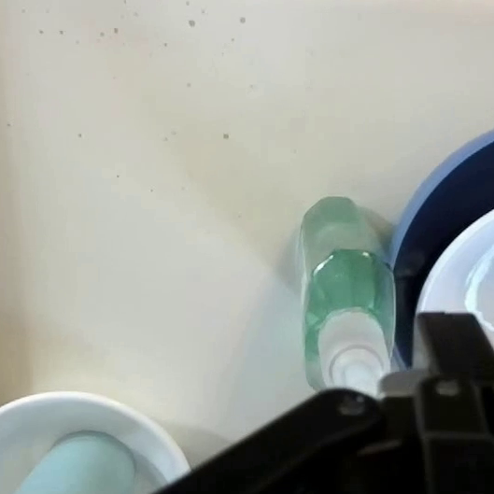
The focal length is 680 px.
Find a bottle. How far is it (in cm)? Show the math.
Position in the image: (343, 263)
Edges: (302, 298), (393, 294)
Size in the image = √((393 − 302)² + (298 − 294)²) = 91 px
True size ≈ 4.0 cm
Depth = focal length × true size ÷ size in the image = 680 × 4.0 ÷ 91 = 29.9 cm
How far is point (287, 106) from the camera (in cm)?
36.5
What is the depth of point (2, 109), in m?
0.358
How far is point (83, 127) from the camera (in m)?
0.364
